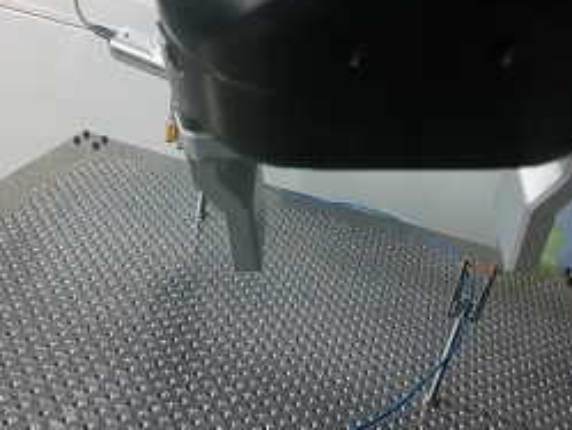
The vector from point (56, 281) to the counter near (5, 313) has a length of 74 mm.
Comparing point (56, 281) with point (318, 428), the nearer to the camera is point (318, 428).
The distance of point (318, 428) from point (122, 297) is about 265 mm.
Given the counter near (5, 313) and point (109, 5), the farther one from the lens is point (109, 5).
